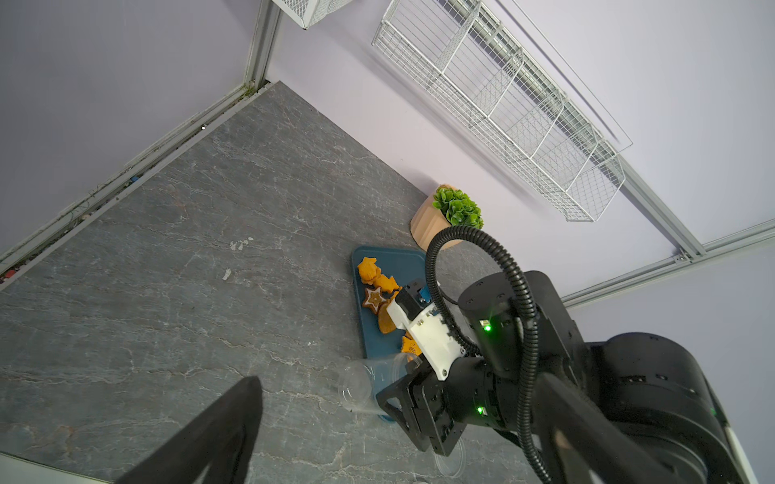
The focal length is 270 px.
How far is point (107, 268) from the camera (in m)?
0.338
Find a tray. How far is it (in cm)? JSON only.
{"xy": [402, 263], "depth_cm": 62.4}
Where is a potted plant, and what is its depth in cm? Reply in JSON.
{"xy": [448, 209], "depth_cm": 57.8}
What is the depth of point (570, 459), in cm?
7.9
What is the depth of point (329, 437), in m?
0.389
